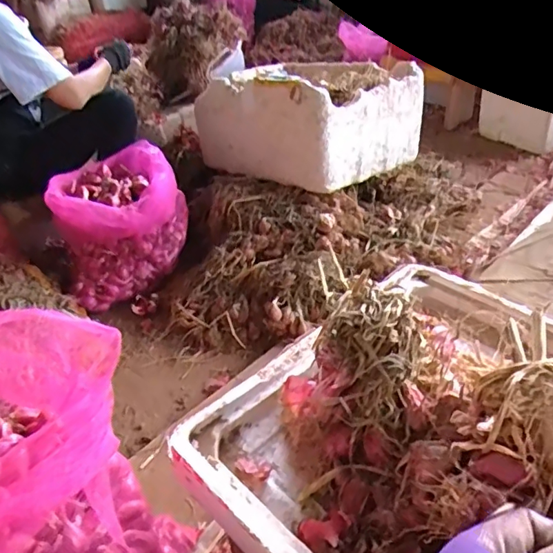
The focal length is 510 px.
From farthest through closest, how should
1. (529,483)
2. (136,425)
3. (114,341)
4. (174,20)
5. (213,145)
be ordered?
(174,20) > (213,145) > (136,425) > (114,341) > (529,483)

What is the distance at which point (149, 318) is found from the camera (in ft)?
4.209

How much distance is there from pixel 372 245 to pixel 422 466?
0.946m

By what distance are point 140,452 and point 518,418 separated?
2.593 feet

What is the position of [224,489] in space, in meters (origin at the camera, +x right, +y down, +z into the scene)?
(-0.043, 0.178, 0.429)

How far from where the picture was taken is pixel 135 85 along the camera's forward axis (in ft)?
5.740

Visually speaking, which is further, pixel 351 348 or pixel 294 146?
pixel 294 146

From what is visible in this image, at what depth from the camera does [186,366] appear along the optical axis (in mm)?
1158

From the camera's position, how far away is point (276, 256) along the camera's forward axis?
4.233 feet

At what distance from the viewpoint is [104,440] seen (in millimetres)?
430

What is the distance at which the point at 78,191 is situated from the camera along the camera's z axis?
1.284 m

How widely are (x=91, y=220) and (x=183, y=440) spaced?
859 mm

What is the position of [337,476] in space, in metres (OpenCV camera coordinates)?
(0.052, 0.170, 0.438)

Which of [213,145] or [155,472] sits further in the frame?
[213,145]

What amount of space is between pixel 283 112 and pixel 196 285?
0.517 m

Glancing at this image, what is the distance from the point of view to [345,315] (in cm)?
46.1

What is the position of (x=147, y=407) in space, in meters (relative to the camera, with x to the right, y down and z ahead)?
(-0.272, 0.275, 1.083)

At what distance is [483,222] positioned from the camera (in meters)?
1.525

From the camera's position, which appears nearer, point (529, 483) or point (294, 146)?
point (529, 483)

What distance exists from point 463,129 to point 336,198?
105.6 cm

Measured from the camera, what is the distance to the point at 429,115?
2.207 meters

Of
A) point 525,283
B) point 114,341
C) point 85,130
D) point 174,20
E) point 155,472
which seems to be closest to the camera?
point 114,341

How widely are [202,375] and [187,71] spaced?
1.134 m
